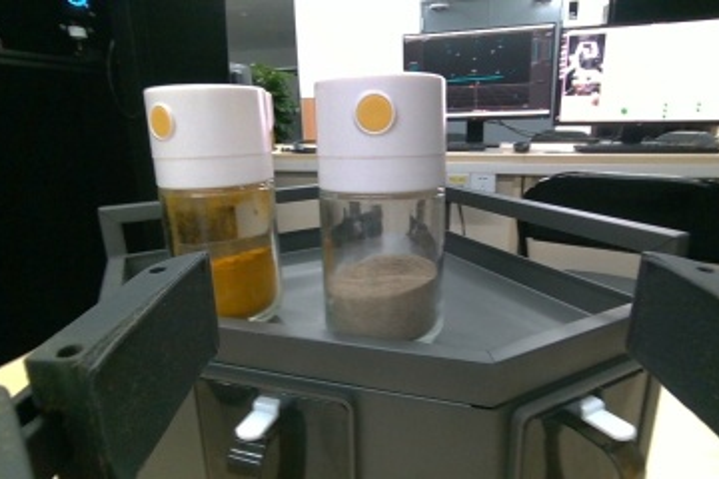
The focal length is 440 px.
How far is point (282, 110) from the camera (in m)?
3.79
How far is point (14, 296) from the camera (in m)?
1.25
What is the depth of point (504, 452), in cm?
16.2
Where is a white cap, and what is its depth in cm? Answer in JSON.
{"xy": [208, 118], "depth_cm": 21.5}
